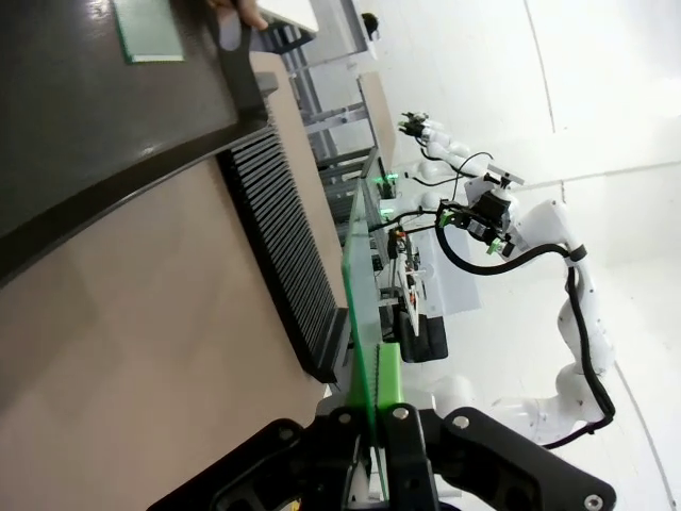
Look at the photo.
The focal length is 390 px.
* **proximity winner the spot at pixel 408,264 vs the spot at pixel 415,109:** The spot at pixel 408,264.
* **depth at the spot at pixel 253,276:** 0.5 meters.
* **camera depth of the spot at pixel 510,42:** 3.2 meters.
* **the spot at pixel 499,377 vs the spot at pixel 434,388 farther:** The spot at pixel 499,377.
